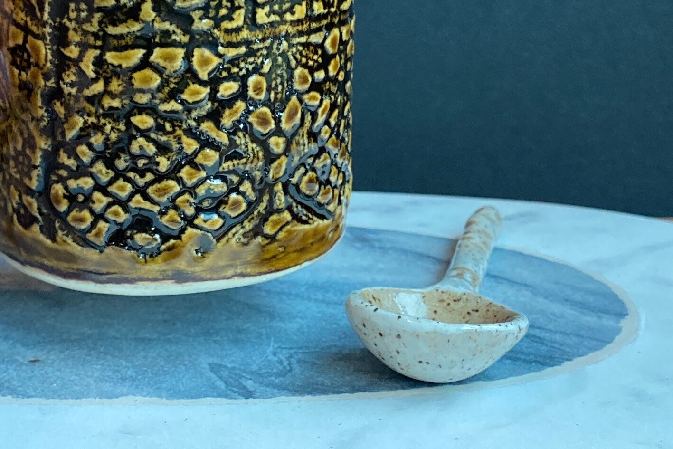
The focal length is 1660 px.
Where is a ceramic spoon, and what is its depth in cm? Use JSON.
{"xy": [440, 316], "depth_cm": 38.5}
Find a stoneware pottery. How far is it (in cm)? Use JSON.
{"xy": [156, 30], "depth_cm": 35.1}
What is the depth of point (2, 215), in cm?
38.3
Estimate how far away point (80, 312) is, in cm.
41.0
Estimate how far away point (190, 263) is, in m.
0.365
